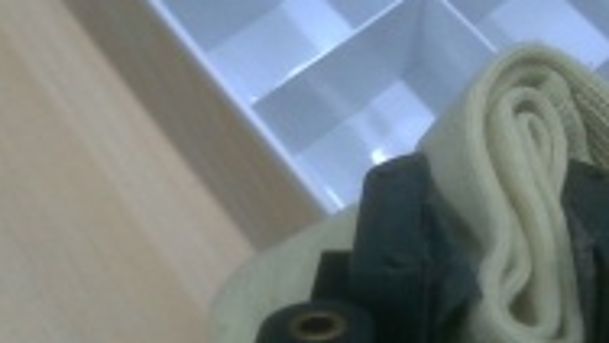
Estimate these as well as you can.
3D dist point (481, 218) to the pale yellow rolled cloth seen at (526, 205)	0.6 cm
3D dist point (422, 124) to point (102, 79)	13.7 cm
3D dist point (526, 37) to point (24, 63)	21.3 cm
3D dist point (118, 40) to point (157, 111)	4.0 cm
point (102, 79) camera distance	31.3 cm
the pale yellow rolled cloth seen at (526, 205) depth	8.6 cm
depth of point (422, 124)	28.0 cm
